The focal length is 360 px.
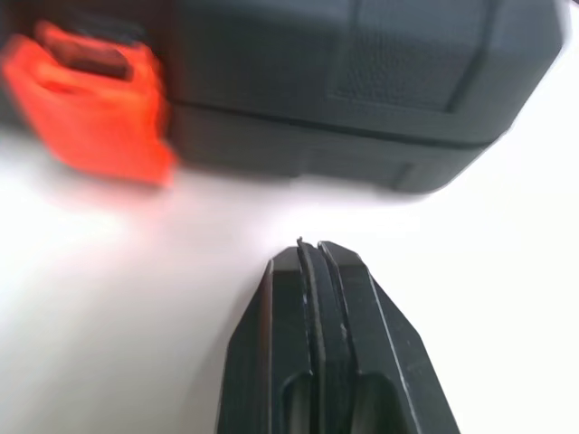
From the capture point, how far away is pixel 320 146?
0.323ft

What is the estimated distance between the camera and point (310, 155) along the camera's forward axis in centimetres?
10.3

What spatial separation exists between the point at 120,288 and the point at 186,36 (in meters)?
0.061

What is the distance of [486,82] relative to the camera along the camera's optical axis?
0.269 ft

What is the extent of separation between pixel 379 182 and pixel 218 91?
0.061m

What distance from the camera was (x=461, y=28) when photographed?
76 mm

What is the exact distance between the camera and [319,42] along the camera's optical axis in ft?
0.244

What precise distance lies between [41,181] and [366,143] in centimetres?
9.0

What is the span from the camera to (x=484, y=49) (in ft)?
0.251

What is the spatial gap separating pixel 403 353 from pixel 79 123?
0.083 m

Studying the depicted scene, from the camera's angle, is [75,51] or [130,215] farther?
[130,215]

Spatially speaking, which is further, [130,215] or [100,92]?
[130,215]

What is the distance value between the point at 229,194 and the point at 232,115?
25 mm

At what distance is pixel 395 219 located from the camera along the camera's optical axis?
113 millimetres

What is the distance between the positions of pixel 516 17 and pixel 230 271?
0.298 feet

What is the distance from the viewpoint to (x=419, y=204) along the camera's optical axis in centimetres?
11.7

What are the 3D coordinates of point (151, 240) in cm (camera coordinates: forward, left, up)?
(9.5, 3.7, -0.6)

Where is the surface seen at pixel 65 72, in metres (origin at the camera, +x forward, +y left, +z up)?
(0.076, 0.049, 0.031)

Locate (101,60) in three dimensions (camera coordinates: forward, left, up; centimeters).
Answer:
(7.7, 4.1, 3.5)

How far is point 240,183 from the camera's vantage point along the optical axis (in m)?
0.109
